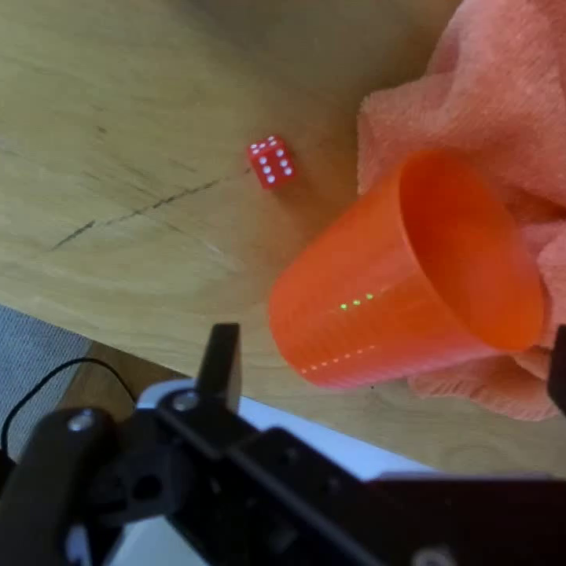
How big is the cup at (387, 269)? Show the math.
Physical span ~ 10.0 cm
Edges: (270, 296), (519, 240)
Span in the image = sqrt((519 - 270)**2 + (296 - 240)**2) = 255 px
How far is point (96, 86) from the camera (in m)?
0.214
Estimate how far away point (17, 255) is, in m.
0.240
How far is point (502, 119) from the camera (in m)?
0.196
